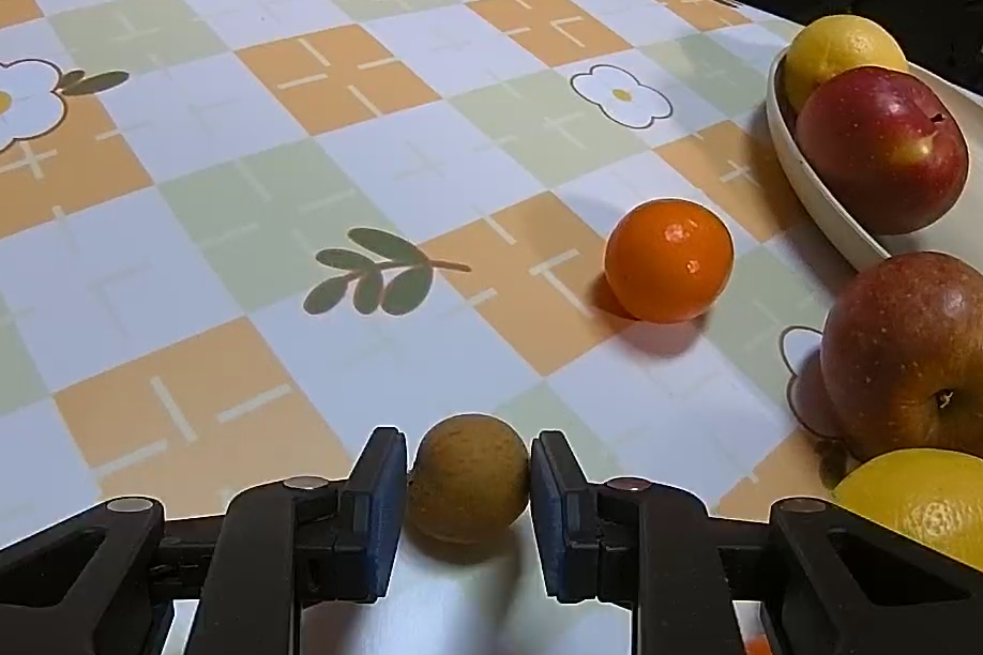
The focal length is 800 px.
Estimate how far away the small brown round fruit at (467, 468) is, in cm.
16.5
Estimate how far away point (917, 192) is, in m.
0.25
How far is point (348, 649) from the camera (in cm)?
15.4
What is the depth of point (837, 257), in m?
0.28
